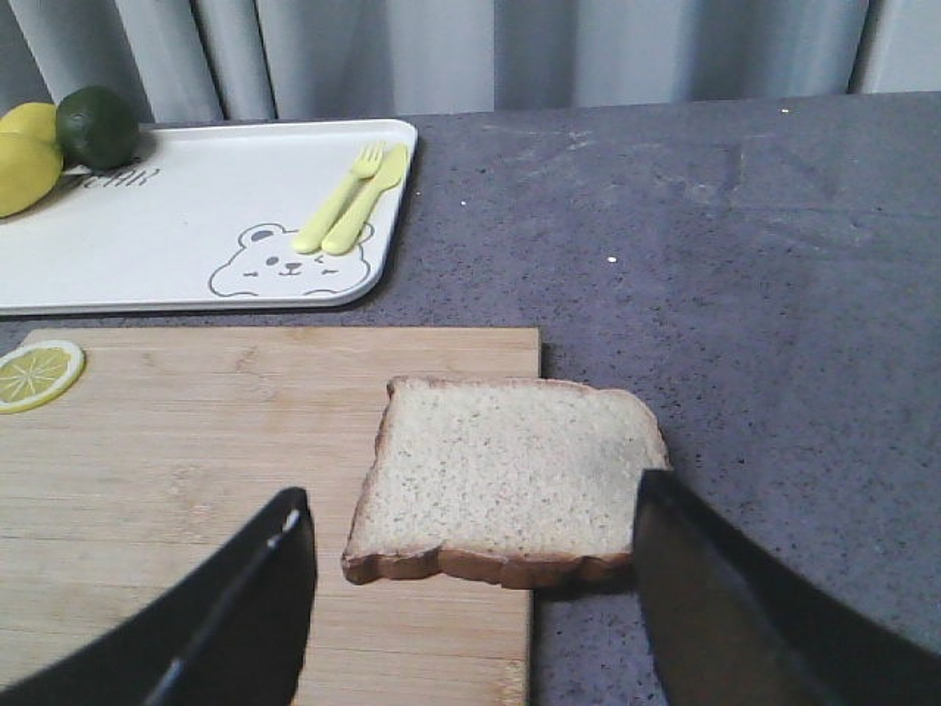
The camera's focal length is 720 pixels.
### Which one, the top bread slice near (502, 481) or the lime near (96, 124), is not the leftmost of the two?
the top bread slice

### With pixel rows counted downward from the top edge, which has the larger row number, the top bread slice near (502, 481) or the lime near (96, 124)?
the top bread slice

### Moving the wooden cutting board near (184, 425) away from the photo's centre by pushing: which side is the pusher on, left or right?
right

### Scanning the photo from its left edge to its right, does the centre come after or before the lime near (96, 124)?
after

